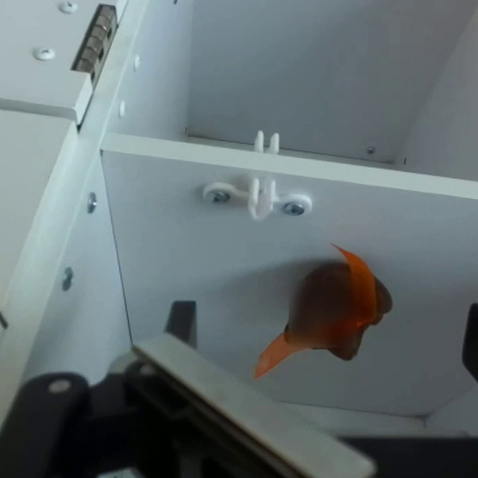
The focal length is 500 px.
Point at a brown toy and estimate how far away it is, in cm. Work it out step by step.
Pixel: (324, 308)
Opposite edges: (291, 304), (356, 354)
Apparent size = √((356 − 291)² + (354 − 304)²) = 82 px
Physical size ≈ 3.7 cm
Depth = focal length × physical size / apparent size = 500 × 3.7 / 82 = 22.6 cm
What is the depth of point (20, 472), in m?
0.078
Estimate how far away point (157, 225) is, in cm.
22.0
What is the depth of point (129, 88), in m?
0.220
